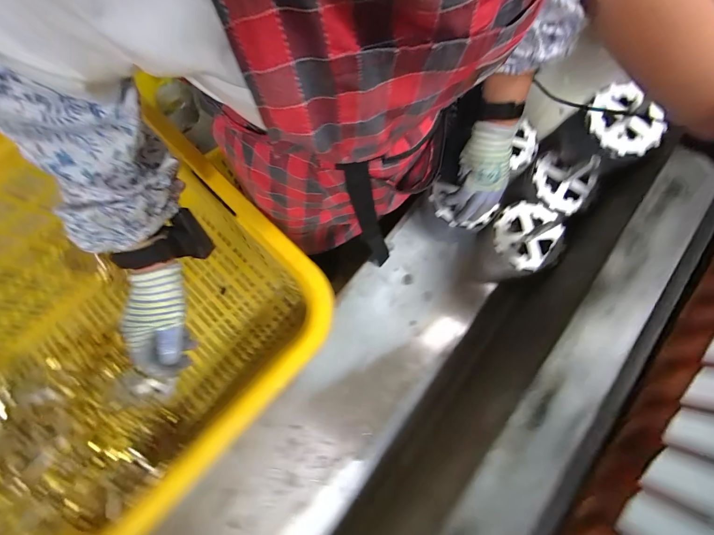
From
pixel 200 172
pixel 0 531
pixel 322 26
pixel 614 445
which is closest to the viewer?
pixel 322 26

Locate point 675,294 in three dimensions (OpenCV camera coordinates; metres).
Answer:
(0.433, 0.037, 0.417)

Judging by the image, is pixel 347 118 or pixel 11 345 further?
pixel 11 345

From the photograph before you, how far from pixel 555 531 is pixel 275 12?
54.1 centimetres

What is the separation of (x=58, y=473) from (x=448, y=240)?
942mm

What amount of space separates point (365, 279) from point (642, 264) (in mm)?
426

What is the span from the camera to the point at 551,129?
0.704m

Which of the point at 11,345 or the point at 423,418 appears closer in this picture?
the point at 423,418

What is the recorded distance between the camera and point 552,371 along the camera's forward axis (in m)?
0.390

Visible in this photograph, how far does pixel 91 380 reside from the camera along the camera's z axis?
708mm

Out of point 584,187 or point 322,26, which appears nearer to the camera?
point 322,26

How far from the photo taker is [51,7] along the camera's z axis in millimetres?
157

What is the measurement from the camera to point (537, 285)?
1.779 ft

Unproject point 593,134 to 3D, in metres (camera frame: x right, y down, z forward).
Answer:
(0.407, -0.229, 0.527)

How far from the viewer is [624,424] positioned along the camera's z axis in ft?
1.211

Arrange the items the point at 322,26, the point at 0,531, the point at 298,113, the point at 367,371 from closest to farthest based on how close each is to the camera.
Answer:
1. the point at 322,26
2. the point at 298,113
3. the point at 367,371
4. the point at 0,531

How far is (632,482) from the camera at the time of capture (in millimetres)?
343

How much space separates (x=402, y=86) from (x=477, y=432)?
16.86 inches

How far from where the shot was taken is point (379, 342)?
569 millimetres

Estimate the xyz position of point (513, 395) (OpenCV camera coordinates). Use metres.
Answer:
(0.210, 0.172, 0.411)

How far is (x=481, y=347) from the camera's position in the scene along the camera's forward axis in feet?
1.858

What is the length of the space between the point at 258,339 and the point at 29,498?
530 millimetres

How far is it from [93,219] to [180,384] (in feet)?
2.009
